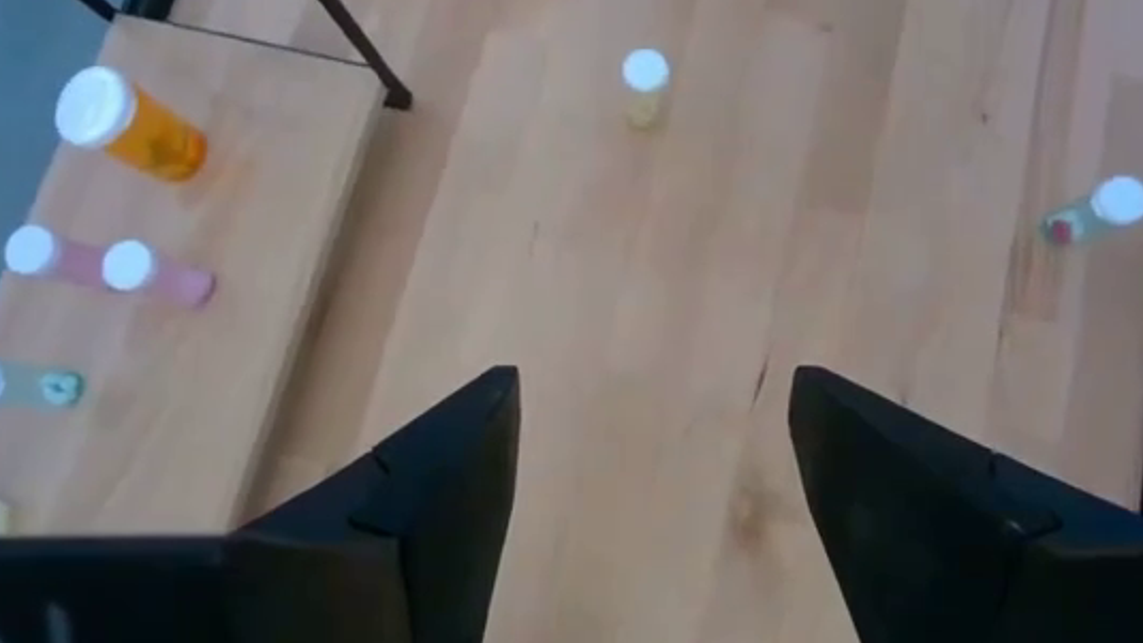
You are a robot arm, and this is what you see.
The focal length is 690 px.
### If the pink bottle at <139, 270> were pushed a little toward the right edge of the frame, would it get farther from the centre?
No.

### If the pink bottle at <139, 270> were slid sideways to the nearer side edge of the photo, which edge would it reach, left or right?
Left.

